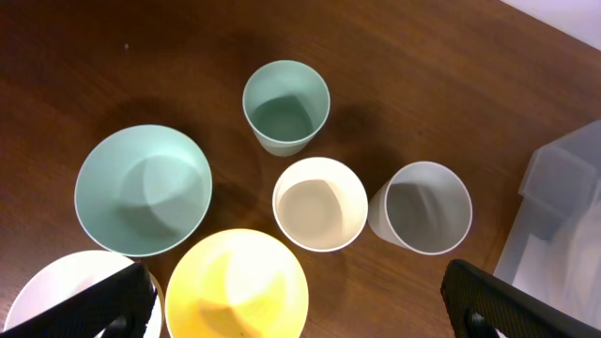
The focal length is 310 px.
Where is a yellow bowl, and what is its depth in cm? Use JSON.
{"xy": [237, 289], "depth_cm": 30.2}
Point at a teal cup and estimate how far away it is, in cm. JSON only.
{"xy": [145, 181], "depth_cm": 31.8}
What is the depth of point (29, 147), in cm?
32.0
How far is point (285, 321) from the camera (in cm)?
28.8
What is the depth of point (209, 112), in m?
0.347
